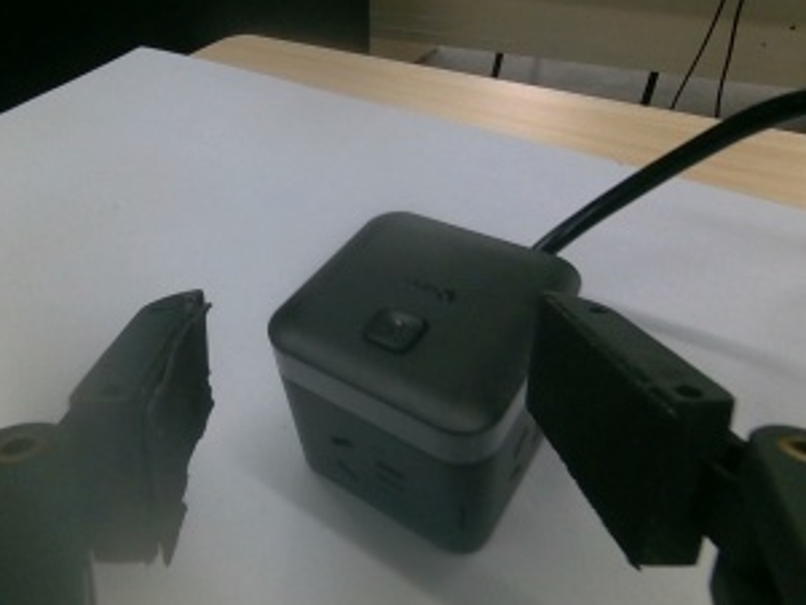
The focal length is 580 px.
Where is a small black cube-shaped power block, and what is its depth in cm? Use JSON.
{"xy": [400, 330], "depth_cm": 13.0}
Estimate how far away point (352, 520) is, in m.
0.160
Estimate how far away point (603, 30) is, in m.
1.247
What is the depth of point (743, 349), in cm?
18.2
